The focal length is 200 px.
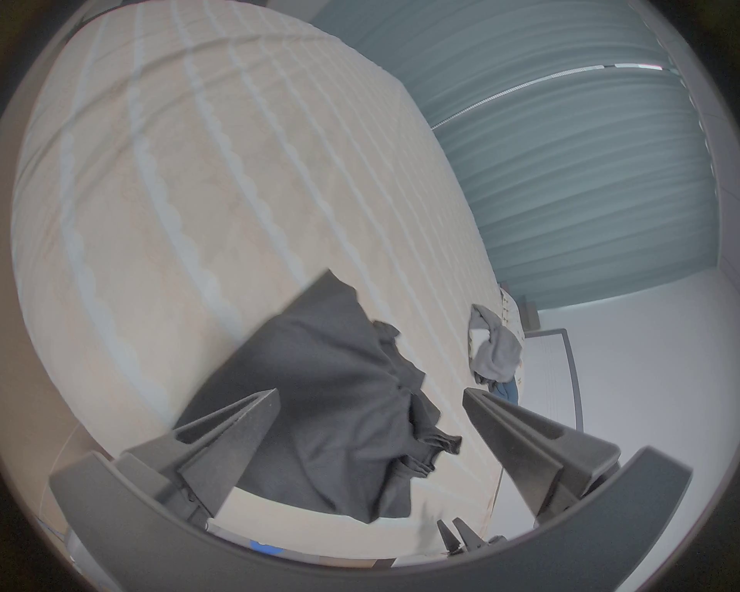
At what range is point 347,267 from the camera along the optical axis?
0.230 meters

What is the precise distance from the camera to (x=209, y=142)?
126 millimetres

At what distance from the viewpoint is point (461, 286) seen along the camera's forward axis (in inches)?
21.52

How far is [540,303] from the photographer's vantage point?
4.713 ft

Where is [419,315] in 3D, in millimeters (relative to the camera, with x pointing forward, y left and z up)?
(334, -87, -32)

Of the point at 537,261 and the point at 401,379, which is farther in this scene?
the point at 537,261

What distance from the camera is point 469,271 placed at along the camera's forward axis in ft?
2.182

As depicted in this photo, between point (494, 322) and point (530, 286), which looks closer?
point (494, 322)

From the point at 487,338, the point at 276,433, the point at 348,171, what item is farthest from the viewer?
the point at 487,338

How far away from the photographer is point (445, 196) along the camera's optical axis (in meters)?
0.650

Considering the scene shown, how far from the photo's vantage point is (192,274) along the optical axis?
114mm

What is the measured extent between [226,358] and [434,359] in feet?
1.063

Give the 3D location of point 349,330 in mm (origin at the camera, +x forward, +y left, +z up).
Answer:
(177, 17, -30)

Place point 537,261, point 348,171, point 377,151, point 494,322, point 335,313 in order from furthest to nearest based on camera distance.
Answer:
point 537,261, point 494,322, point 377,151, point 348,171, point 335,313

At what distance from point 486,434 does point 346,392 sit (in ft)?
0.408

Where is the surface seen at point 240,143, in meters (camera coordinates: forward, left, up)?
(0.150, 0.130, 0.155)

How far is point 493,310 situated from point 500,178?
918 mm

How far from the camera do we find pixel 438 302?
1.313ft

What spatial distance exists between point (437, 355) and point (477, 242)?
2.771ft

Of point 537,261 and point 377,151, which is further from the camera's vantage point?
point 537,261

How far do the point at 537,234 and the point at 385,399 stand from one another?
5.371ft

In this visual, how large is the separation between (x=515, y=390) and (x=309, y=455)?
2.596 feet

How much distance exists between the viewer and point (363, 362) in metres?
0.180
